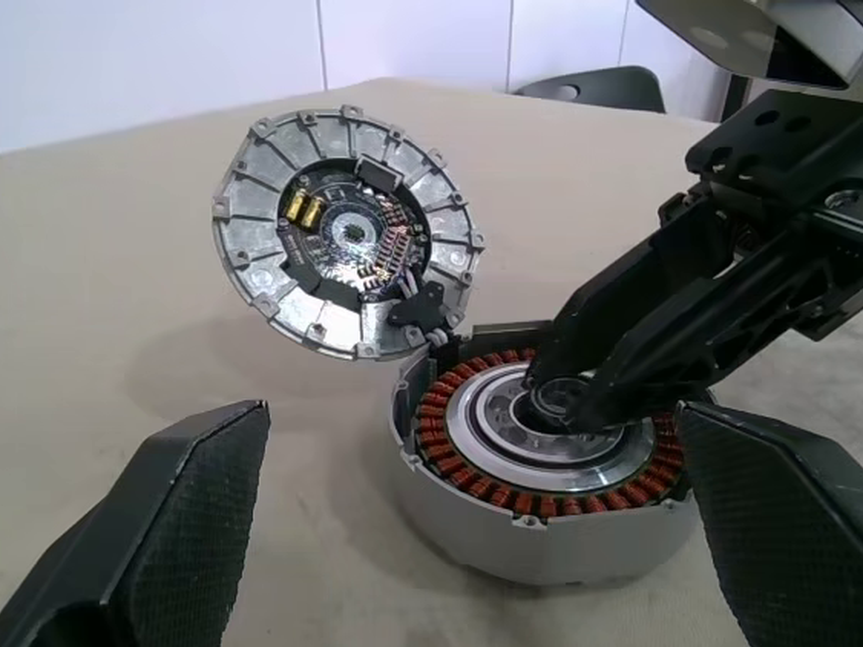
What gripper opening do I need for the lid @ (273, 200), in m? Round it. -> ~0.09 meters
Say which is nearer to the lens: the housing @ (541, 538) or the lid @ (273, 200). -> the housing
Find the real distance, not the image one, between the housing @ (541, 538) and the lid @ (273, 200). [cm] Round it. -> ~13 centimeters
